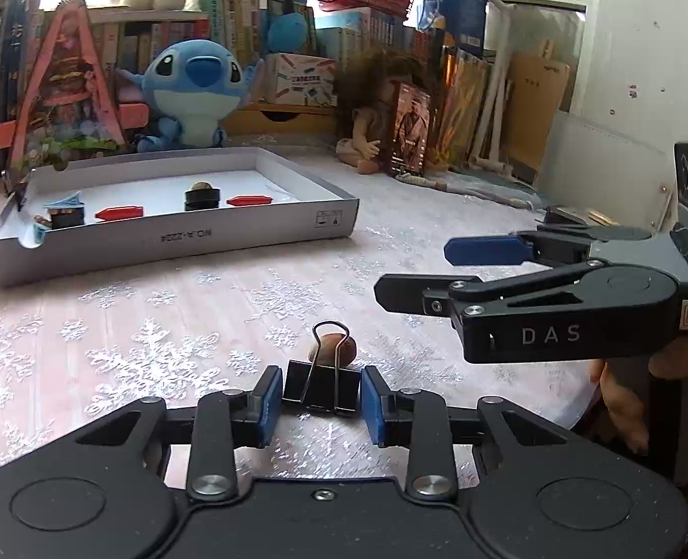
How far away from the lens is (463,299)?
0.14m

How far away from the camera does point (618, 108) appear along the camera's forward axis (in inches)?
22.70

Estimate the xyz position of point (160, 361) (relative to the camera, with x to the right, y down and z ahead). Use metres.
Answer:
(-0.088, 0.040, 0.164)

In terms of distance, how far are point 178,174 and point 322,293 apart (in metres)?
0.29

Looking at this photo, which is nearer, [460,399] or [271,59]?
[460,399]

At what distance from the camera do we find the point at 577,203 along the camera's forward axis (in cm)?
71.1

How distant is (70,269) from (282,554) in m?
0.24

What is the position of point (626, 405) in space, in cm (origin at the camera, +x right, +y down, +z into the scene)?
(13.0, 5.6, 12.9)

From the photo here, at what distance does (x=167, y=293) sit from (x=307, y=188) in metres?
0.22

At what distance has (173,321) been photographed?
0.19 m

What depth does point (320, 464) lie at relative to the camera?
13.4 cm

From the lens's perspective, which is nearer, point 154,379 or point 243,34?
point 154,379

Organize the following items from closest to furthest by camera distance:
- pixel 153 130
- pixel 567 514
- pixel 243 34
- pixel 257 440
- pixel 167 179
1. pixel 567 514
2. pixel 257 440
3. pixel 167 179
4. pixel 153 130
5. pixel 243 34

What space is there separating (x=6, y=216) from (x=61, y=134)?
7.94 inches

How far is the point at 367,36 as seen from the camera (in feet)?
2.11

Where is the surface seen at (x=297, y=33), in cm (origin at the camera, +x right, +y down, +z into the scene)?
(-7.7, -43.6, 56.0)

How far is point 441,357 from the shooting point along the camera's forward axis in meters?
0.21

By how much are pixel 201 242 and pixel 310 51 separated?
0.57m

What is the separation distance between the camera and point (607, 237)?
175 millimetres

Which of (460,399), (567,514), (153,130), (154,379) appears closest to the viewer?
(567,514)

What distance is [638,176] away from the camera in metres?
0.57

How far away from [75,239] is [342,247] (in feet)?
0.68

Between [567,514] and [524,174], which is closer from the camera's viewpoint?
[567,514]
